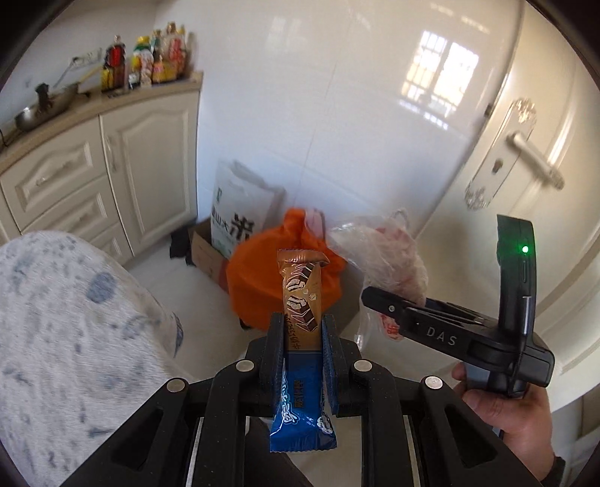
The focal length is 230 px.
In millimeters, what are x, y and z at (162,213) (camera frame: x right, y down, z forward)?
(-635, -224, 925)

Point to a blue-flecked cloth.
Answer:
(67, 318)

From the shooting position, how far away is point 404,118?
43.7 centimetres

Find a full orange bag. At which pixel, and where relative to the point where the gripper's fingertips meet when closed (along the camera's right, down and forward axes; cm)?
(262, 277), offset (-10.9, 0.6, 52.2)

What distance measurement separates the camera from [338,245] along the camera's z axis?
0.514 ft

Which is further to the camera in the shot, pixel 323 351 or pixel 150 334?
pixel 150 334

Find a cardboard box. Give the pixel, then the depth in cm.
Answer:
[204, 247], 90.7 cm

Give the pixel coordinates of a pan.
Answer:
(41, 109)

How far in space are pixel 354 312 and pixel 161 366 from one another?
0.829m

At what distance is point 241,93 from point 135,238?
2.415ft

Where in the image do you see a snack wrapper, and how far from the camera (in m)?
(302,348), 0.100 m

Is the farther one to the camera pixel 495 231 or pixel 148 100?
pixel 148 100

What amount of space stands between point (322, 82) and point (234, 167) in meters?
0.423

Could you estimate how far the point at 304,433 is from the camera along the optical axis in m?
0.079

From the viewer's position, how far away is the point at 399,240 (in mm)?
168

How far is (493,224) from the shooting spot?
1.079 ft

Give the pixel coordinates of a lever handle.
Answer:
[533, 157]

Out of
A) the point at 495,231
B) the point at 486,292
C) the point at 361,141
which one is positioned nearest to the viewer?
the point at 495,231

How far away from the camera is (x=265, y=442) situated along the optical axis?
0.275m

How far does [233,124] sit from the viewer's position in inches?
27.65

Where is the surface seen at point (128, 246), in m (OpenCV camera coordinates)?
(-0.764, -0.071, 0.836)

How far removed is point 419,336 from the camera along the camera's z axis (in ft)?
0.421

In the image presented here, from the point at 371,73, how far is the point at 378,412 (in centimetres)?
62.2
